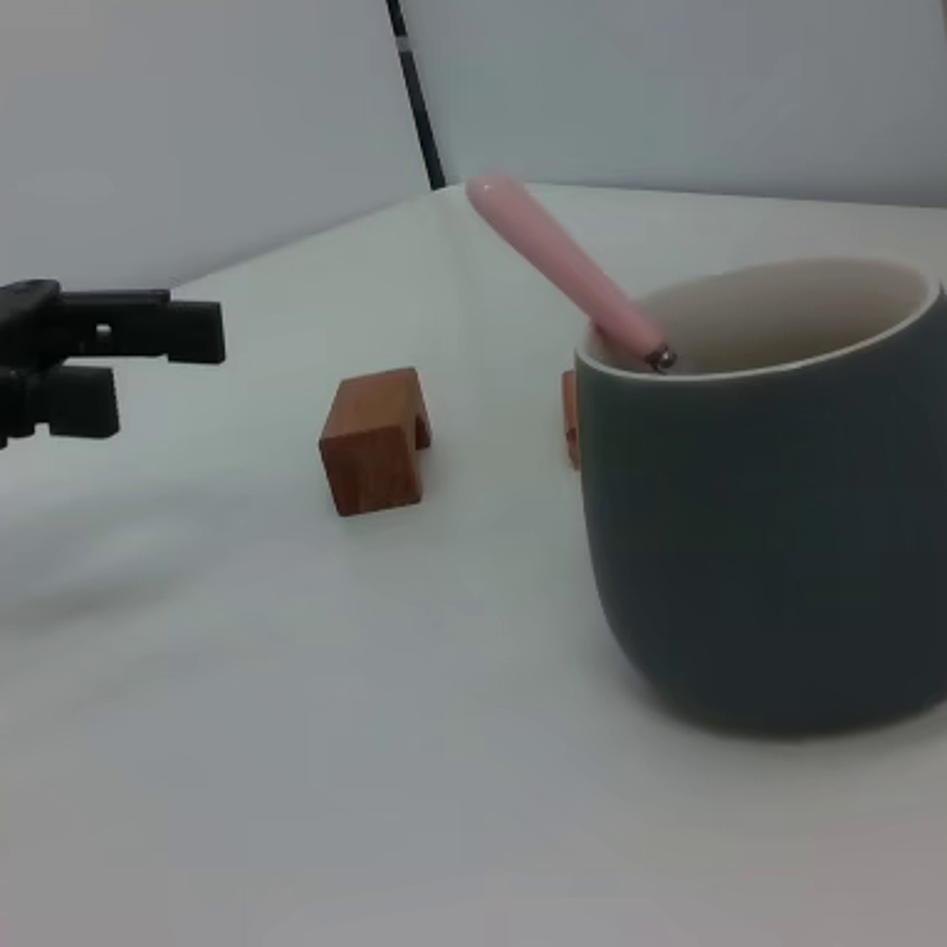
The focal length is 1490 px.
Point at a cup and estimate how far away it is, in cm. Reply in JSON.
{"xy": [802, 513], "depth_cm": 30.8}
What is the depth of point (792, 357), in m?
0.36
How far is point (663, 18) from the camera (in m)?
0.78
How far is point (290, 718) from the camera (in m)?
0.39
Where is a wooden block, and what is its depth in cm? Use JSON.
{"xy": [379, 421], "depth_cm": 49.9}
